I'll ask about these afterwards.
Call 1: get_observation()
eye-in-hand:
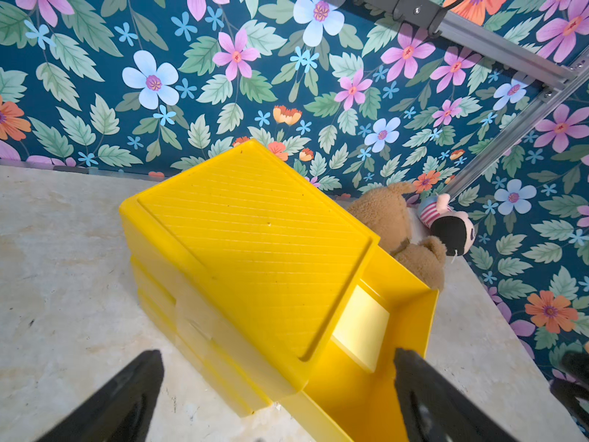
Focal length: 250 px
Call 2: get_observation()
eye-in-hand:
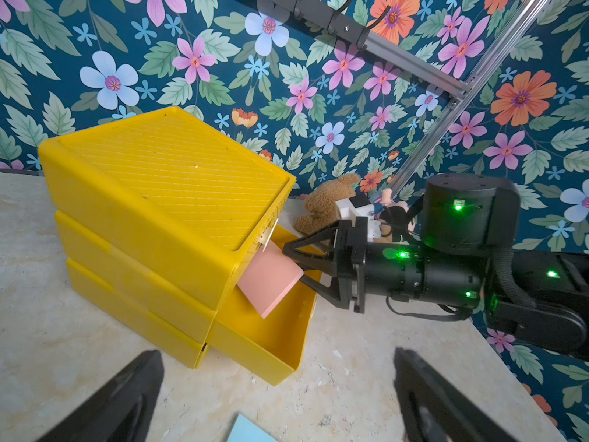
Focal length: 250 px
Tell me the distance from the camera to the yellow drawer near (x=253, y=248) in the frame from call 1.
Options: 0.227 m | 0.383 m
0.227 m
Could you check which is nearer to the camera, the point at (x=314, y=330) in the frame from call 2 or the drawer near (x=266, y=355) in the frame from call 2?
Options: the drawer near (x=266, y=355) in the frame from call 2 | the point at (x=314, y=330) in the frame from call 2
the drawer near (x=266, y=355) in the frame from call 2
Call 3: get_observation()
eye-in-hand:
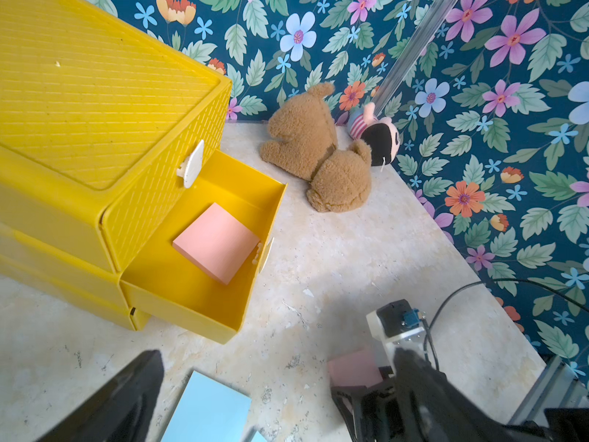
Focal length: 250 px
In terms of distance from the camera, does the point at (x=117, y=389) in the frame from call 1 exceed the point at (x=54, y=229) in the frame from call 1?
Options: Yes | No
No
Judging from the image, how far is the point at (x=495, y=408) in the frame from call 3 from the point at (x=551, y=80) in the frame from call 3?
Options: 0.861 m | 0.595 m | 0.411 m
0.595 m
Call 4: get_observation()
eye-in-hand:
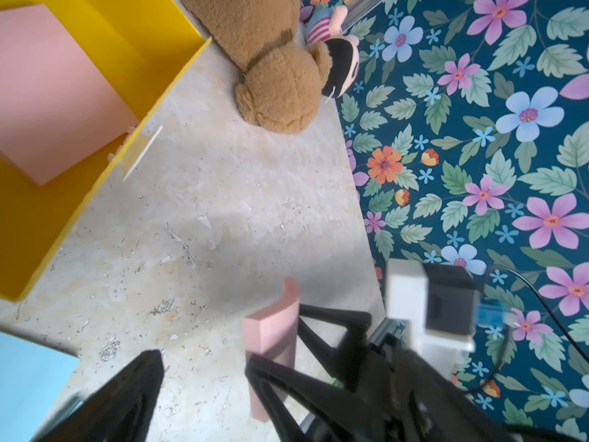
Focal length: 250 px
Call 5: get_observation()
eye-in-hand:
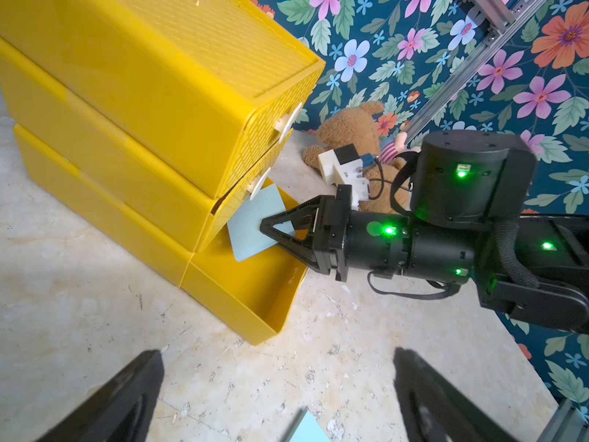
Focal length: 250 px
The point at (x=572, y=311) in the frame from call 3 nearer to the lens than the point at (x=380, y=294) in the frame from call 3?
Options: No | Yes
No
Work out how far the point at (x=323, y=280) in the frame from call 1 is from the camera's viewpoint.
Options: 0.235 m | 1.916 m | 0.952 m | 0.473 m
0.235 m
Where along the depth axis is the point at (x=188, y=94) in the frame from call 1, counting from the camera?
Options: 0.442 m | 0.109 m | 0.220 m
0.442 m
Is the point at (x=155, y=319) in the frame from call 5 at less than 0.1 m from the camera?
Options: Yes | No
No
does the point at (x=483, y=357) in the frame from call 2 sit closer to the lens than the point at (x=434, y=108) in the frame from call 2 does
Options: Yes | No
Yes
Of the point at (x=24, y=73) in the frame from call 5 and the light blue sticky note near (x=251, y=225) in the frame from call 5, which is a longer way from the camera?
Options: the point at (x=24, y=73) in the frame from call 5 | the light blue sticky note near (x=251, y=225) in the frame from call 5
the light blue sticky note near (x=251, y=225) in the frame from call 5
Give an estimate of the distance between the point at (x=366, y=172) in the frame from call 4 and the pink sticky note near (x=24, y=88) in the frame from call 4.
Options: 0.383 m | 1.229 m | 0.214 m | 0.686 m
0.686 m
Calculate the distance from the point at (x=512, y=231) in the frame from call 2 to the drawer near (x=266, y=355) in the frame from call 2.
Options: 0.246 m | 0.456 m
0.246 m
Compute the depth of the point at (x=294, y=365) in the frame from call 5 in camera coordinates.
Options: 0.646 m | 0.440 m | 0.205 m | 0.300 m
0.300 m
